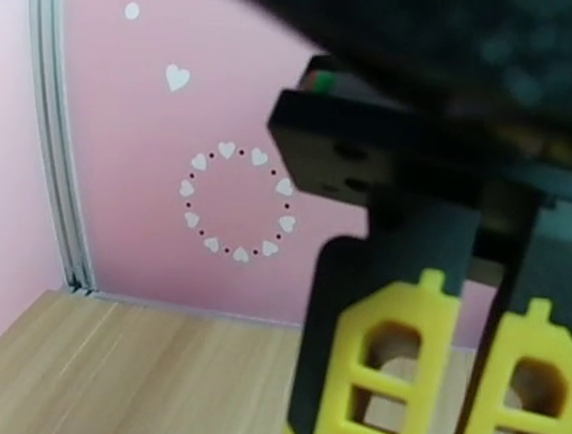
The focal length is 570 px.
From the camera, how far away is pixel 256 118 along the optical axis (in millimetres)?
713

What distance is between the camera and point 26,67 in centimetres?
73.6

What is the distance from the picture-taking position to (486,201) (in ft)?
0.33

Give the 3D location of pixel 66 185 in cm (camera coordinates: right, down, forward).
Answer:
(-34.8, -5.6, 82.7)

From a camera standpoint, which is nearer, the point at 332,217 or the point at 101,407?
the point at 101,407

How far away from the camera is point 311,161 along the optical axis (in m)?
0.11

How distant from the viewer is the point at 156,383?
24.62 inches

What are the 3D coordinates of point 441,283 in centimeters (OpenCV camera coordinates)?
(2.8, 1.2, 9.9)

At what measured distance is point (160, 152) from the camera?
0.78 m

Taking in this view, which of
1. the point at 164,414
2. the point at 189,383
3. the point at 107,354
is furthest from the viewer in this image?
the point at 107,354

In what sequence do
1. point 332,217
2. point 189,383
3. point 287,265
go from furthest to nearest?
point 287,265 → point 332,217 → point 189,383

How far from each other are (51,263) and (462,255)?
0.86m

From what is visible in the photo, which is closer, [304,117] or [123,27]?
[304,117]

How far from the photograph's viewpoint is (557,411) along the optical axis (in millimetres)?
91

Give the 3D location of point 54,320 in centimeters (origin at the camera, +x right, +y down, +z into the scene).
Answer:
(-34.3, 13.8, 75.1)

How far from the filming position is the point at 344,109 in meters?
0.10

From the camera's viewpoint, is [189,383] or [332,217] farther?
[332,217]

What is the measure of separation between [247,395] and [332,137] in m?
0.55

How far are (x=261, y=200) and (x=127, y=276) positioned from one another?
0.28 metres

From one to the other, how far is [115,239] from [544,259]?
83.1 cm

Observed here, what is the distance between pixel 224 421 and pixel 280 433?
0.212ft

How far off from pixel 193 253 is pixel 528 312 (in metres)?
0.76

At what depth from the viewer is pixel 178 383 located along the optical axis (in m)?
0.63
